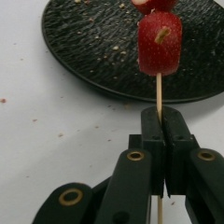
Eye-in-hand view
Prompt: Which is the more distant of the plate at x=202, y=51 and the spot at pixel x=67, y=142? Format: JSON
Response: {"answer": "plate at x=202, y=51"}

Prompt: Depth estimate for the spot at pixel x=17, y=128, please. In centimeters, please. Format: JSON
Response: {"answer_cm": 15.8}

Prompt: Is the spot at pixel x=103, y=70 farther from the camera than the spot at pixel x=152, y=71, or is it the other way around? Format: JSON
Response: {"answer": "spot at pixel x=103, y=70"}

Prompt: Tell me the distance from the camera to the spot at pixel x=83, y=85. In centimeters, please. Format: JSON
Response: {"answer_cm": 18.3}

